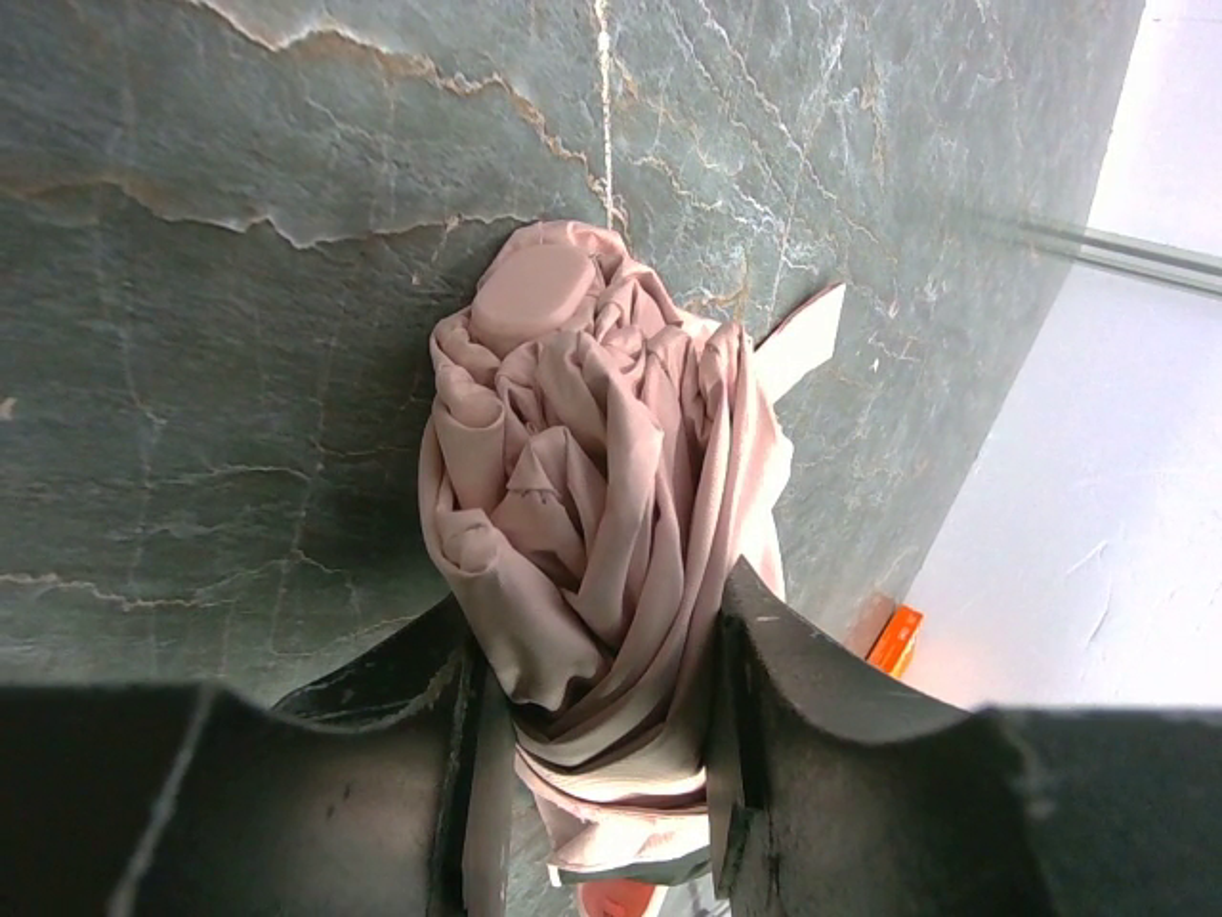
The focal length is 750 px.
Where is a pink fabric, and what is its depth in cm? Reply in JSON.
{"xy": [604, 459], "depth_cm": 10.5}
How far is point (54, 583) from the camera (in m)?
0.085
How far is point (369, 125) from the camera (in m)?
0.093
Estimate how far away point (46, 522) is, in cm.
8.2
